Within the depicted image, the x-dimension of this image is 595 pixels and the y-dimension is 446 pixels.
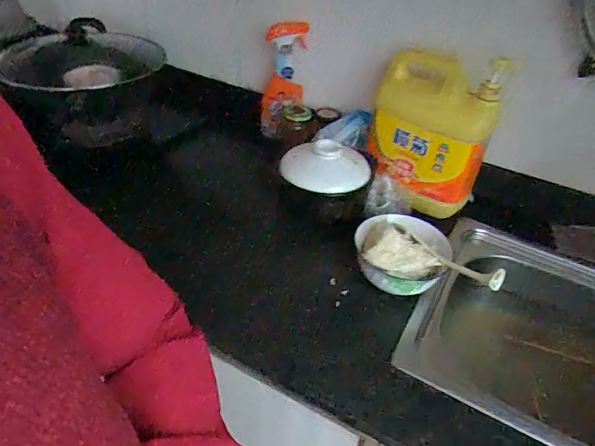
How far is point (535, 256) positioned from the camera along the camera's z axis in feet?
2.483

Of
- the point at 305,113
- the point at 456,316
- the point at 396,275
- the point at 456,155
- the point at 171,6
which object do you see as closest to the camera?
the point at 396,275

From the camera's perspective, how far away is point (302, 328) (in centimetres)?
64.1

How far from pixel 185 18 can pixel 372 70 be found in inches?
21.58

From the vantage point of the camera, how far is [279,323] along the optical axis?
64.3cm

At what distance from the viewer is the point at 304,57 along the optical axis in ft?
3.108

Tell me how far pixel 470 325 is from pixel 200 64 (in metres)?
0.883

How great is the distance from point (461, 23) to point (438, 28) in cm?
3.2

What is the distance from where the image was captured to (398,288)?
0.622 metres

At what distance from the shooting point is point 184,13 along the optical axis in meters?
1.069

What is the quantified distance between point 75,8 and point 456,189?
1.058 meters

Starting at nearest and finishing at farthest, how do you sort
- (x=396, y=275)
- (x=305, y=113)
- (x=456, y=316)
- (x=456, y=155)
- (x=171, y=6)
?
(x=396, y=275) → (x=456, y=155) → (x=456, y=316) → (x=305, y=113) → (x=171, y=6)

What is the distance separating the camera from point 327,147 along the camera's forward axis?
74.7 centimetres

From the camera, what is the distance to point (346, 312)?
0.649 m

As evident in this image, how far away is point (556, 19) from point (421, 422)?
0.578 meters

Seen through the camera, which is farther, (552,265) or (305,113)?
(305,113)

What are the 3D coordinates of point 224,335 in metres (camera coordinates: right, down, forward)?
(-0.107, 0.165, 0.621)

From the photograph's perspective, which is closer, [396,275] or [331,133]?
[396,275]

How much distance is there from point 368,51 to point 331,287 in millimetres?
426

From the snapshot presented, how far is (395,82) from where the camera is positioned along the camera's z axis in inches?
30.87

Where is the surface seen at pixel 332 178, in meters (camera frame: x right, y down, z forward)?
(0.060, -0.076, 0.732)

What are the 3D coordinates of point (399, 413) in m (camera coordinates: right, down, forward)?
(0.133, 0.248, 0.550)
